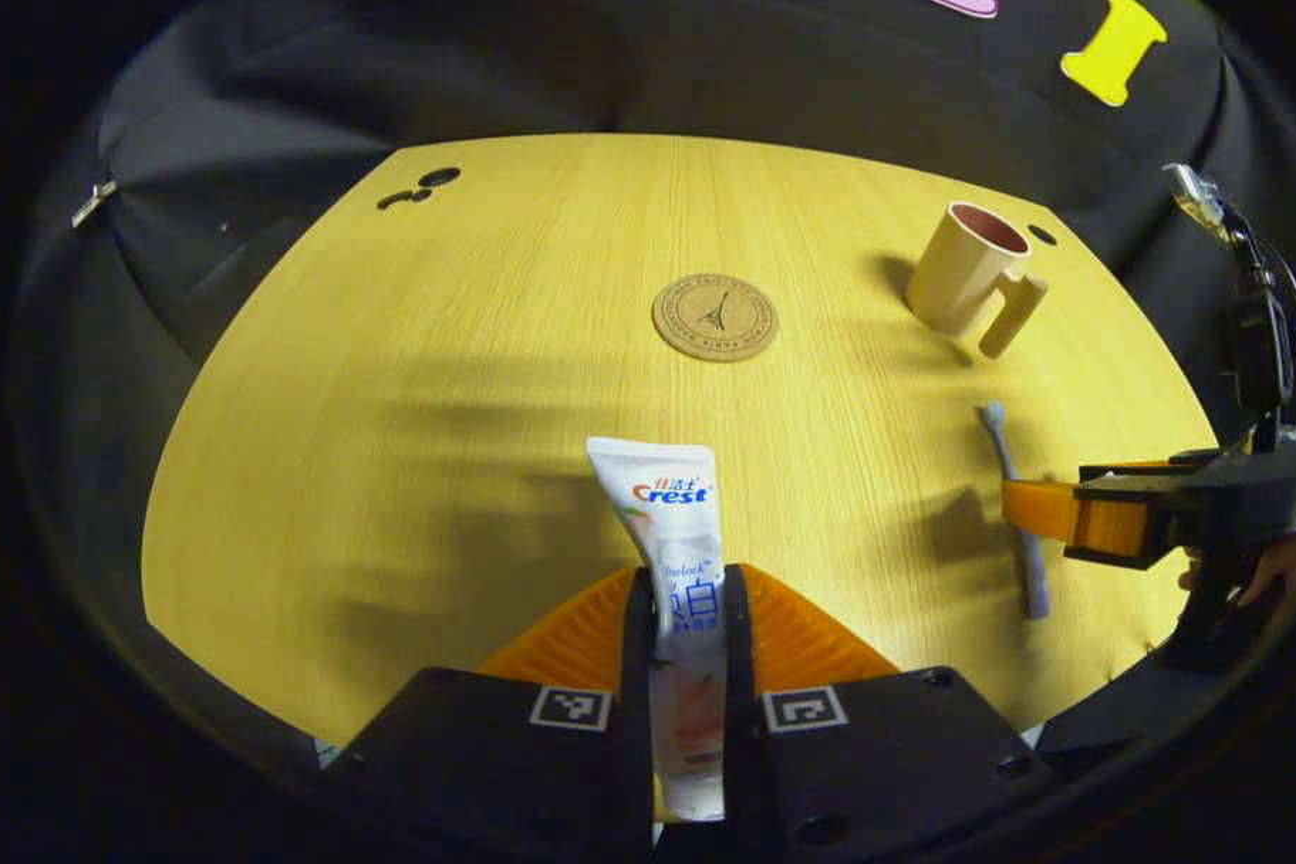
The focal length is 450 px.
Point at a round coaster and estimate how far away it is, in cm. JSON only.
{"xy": [714, 311], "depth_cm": 33.2}
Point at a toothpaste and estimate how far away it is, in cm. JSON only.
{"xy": [657, 479], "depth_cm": 13.2}
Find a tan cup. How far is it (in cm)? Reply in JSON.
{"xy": [972, 262], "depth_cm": 28.5}
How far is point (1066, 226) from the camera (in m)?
0.556
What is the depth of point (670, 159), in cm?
49.9
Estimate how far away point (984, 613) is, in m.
0.194
